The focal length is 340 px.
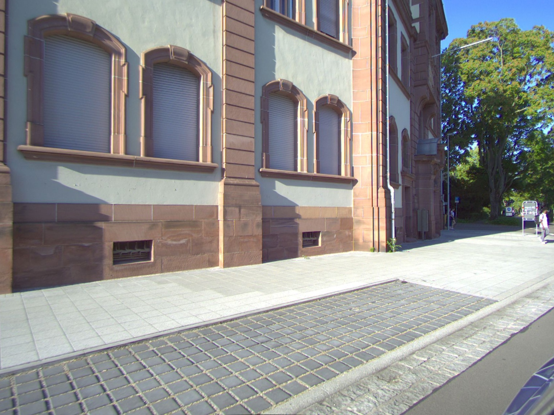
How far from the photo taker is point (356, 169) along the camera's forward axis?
11815mm

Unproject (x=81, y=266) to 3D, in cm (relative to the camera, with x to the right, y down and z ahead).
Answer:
(-376, 109, 652)

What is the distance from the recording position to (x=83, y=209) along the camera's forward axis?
6602 millimetres

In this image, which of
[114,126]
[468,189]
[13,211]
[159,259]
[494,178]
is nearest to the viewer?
[13,211]

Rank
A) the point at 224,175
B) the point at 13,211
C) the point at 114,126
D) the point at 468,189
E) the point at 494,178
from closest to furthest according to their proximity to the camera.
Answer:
the point at 13,211 → the point at 114,126 → the point at 224,175 → the point at 494,178 → the point at 468,189

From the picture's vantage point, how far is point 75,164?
257 inches

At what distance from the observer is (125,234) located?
705 cm

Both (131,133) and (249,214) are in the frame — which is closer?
(131,133)

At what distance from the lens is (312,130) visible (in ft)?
34.7

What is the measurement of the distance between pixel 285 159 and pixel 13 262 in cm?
693

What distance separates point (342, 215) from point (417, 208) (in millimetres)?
7093

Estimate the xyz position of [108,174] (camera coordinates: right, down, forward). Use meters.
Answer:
(-3.43, -0.65, 6.93)

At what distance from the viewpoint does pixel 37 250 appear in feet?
20.0

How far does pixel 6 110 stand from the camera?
583 centimetres

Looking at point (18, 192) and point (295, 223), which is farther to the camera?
point (295, 223)

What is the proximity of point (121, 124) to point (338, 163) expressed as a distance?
710 centimetres

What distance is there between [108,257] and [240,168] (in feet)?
12.0

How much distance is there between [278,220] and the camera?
965 centimetres

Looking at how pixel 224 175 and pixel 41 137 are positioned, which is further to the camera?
pixel 224 175

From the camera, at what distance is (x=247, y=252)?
8.72 m

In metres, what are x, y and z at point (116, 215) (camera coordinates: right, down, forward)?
(-3.29, 0.16, 6.97)

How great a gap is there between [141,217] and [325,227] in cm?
567

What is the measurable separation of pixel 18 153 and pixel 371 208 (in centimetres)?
967
